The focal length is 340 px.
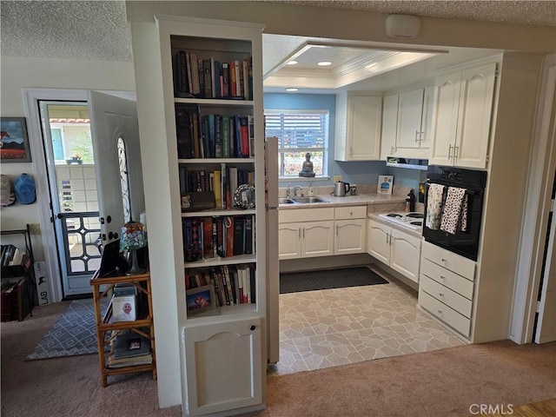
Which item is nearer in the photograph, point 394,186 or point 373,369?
point 373,369

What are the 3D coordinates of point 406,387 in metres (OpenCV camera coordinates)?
(0.86, 1.21, 2.27)

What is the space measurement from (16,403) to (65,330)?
2.92 feet

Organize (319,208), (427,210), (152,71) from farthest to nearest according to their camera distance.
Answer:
(319,208)
(427,210)
(152,71)

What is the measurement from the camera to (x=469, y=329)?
109 inches

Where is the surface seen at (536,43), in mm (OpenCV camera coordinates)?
(1782, -1141, 2332)

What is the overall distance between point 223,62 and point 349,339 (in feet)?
7.67

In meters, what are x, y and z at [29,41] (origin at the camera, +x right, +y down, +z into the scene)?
(-1.90, -1.28, 2.59)

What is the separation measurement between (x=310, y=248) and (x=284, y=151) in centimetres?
138

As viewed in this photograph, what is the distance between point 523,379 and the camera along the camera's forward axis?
7.70 feet

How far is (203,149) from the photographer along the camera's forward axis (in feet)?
6.32

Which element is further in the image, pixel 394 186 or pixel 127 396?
pixel 394 186

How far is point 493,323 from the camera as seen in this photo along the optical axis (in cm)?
278

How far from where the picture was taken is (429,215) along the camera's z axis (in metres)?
3.04

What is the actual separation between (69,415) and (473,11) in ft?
11.3

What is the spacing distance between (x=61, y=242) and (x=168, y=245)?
7.87ft

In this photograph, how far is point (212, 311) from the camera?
2.02 meters

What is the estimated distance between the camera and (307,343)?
280 cm

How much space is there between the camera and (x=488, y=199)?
258cm

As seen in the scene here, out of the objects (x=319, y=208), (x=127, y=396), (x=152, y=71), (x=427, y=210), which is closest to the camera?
(x=152, y=71)

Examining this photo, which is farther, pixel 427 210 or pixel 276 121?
pixel 276 121

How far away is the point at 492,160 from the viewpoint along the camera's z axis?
8.24 feet

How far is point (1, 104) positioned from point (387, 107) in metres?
4.11
